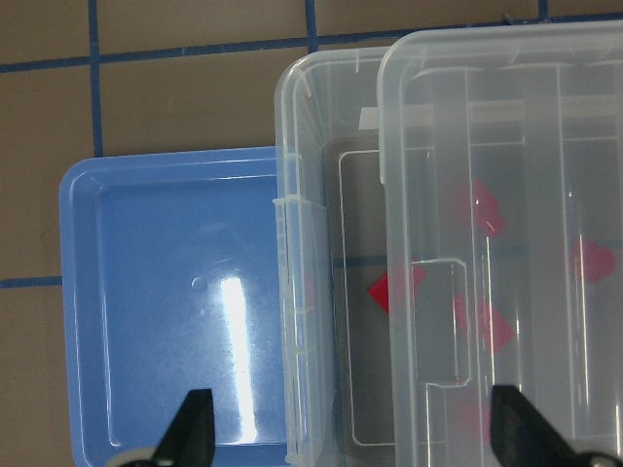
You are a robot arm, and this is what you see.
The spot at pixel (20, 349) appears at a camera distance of 19 inches.
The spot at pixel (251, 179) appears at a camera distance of 19 inches.
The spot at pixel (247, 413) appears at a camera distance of 19 inches.
